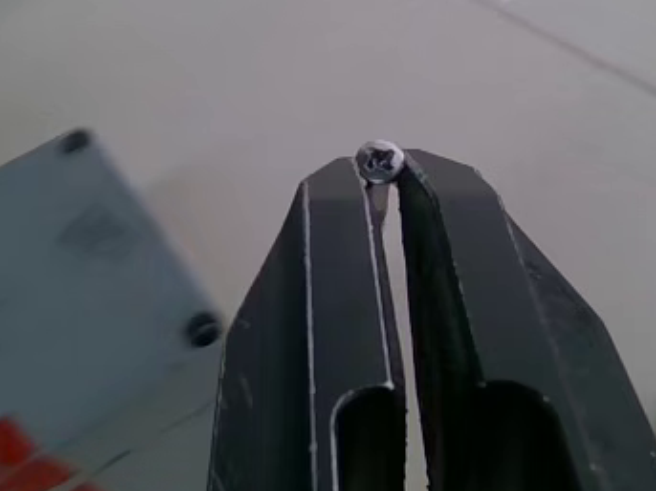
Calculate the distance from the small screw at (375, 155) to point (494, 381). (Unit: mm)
41

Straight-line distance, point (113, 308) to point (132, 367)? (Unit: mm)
14

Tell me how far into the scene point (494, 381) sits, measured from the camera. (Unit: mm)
62

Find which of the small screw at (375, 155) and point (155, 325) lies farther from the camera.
point (155, 325)

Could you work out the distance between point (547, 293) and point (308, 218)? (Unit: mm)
24

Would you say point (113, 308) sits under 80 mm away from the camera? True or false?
false

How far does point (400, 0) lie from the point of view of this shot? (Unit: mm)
287

